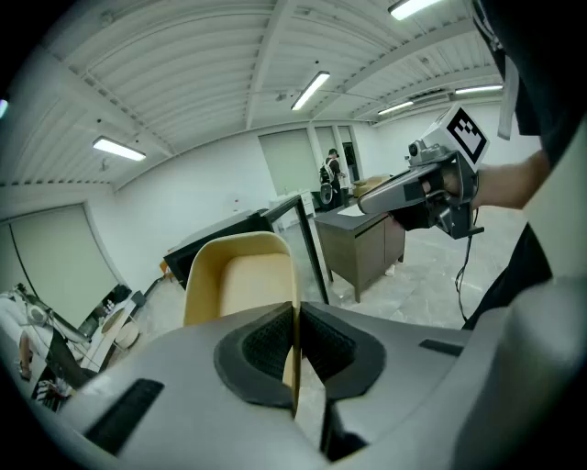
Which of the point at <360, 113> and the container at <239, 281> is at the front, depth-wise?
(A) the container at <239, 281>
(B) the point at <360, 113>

(A) the container at <239, 281>

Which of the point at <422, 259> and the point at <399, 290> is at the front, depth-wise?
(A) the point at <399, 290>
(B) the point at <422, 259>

(A) the point at <399, 290>

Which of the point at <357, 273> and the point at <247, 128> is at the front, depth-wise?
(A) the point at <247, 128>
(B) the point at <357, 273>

(B) the point at <357, 273>

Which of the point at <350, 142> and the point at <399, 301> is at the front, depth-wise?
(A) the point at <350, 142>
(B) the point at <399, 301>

(B) the point at <399, 301>

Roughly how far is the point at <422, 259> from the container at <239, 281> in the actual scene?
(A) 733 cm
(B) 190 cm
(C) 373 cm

(B) 190 cm

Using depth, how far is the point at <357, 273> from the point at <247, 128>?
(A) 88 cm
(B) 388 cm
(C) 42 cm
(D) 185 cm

(B) 388 cm

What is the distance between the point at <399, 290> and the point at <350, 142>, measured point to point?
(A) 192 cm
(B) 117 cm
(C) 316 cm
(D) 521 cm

(D) 521 cm

